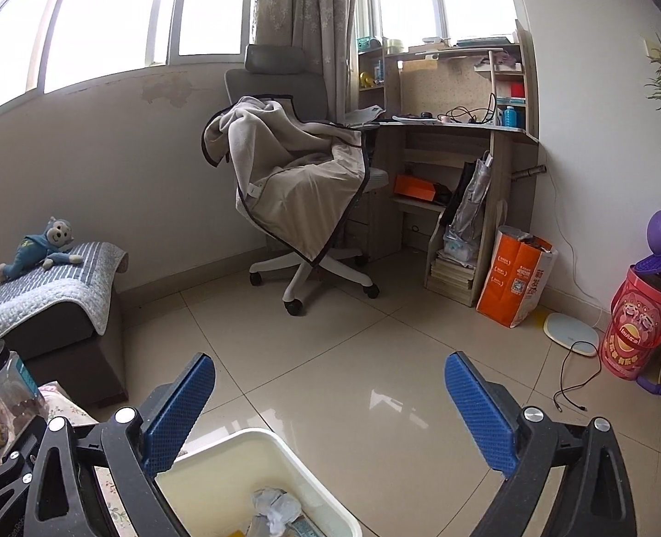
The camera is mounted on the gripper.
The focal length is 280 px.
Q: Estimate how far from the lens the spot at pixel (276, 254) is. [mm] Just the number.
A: 1481
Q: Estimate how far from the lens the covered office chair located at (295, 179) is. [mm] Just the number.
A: 801
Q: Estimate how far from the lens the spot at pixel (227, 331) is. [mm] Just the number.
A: 941
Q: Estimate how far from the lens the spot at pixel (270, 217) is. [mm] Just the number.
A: 802
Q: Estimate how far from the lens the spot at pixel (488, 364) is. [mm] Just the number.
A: 740
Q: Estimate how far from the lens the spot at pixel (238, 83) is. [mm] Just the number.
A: 979
